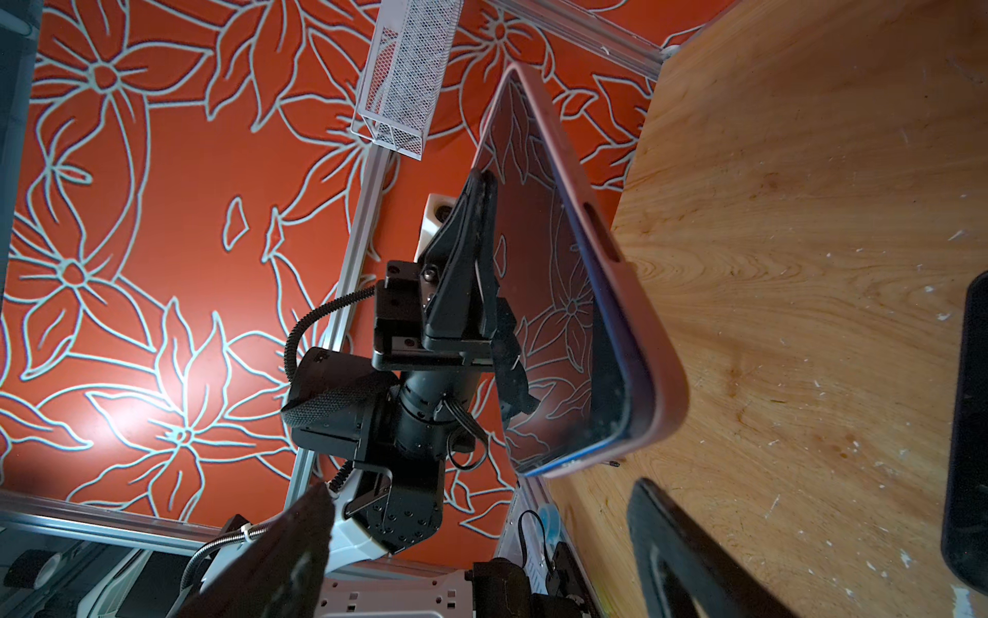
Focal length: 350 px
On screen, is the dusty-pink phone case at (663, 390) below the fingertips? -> no
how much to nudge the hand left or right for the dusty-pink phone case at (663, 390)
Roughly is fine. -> right 4 cm
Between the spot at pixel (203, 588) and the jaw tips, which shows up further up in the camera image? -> the jaw tips
